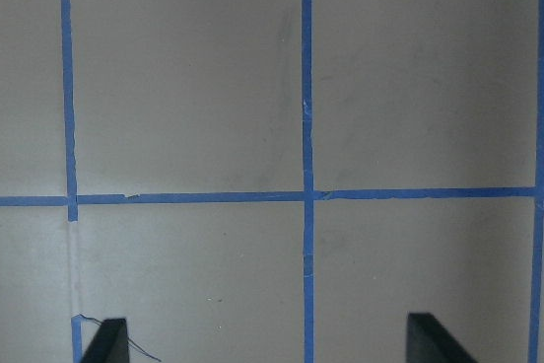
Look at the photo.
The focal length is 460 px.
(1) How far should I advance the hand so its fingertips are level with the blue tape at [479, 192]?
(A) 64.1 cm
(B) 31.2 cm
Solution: (B)
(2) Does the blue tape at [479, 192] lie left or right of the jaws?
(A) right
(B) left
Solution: (A)
